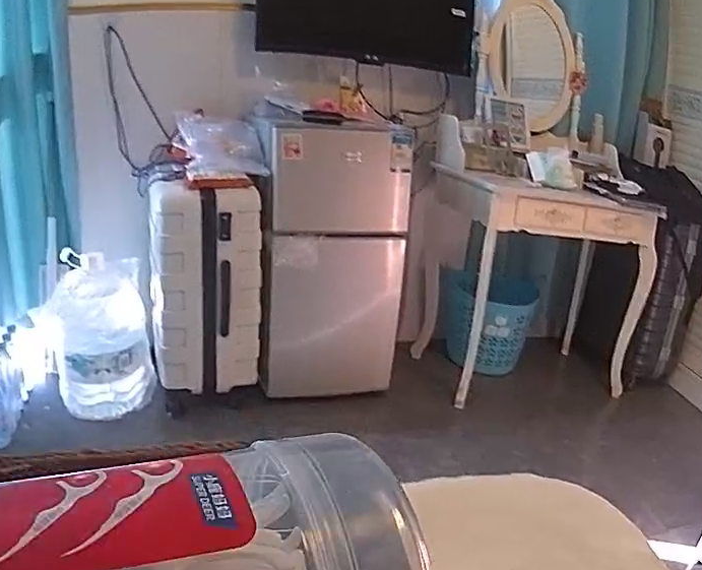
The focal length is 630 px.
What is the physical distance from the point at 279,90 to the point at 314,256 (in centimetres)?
54.0

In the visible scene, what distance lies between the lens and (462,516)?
522mm

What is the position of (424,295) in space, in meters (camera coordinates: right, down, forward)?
(0.258, 0.029, 2.213)

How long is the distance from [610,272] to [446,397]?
2.783ft

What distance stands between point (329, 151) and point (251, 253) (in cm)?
34.2

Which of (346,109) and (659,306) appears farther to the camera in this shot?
(659,306)

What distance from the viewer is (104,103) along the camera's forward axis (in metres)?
1.751

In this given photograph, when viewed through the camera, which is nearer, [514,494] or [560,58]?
[514,494]

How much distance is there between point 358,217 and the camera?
67.94 inches

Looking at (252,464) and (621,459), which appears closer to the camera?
(252,464)

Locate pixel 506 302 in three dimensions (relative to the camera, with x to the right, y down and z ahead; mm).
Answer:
(535, 39, 2116)

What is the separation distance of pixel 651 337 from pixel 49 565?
2.438 metres

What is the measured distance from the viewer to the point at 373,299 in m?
1.829

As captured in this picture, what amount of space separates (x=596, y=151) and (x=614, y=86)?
11.93 inches

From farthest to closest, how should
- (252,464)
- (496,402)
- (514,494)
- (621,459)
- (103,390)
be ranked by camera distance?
(496,402) → (621,459) → (103,390) → (514,494) → (252,464)

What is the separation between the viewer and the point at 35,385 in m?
1.729

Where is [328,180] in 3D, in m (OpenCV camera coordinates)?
(-0.050, -0.277, 1.660)

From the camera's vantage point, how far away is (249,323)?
1.696 metres

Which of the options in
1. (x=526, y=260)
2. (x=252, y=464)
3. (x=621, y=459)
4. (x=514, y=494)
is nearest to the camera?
(x=252, y=464)

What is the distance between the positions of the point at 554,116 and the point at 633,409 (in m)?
1.050

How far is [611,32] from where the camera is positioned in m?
2.133

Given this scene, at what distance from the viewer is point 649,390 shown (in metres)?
2.293

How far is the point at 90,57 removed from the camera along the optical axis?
1.694 metres
